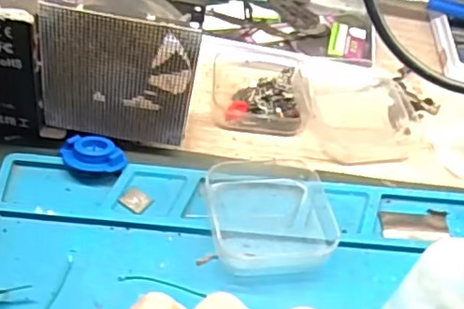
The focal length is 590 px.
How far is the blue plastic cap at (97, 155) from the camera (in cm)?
33.3
